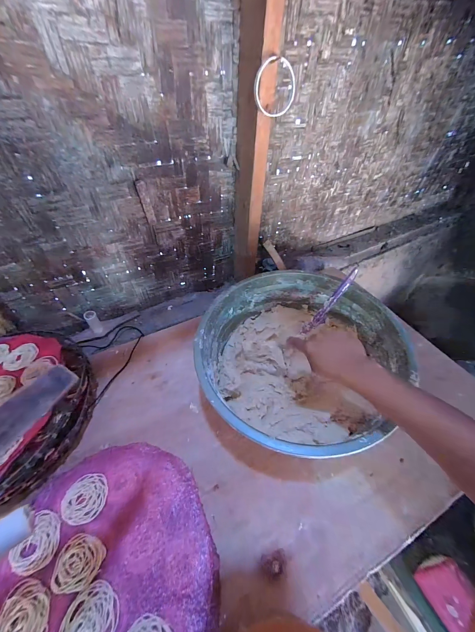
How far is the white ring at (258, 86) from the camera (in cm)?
50.5
